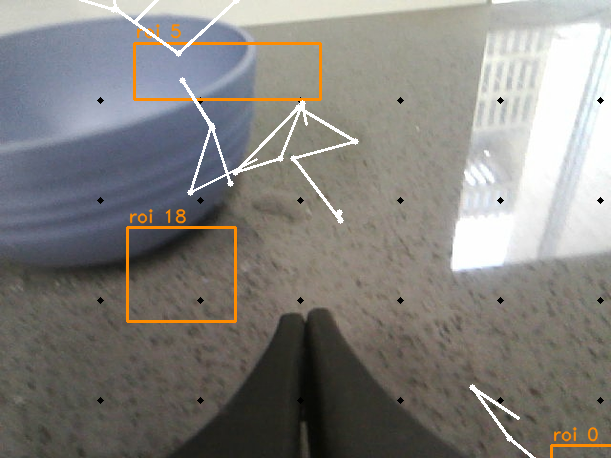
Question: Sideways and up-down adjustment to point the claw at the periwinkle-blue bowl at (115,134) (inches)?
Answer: 2.2 left, then 1.8 up

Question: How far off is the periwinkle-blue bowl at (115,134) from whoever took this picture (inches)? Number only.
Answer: 5.4

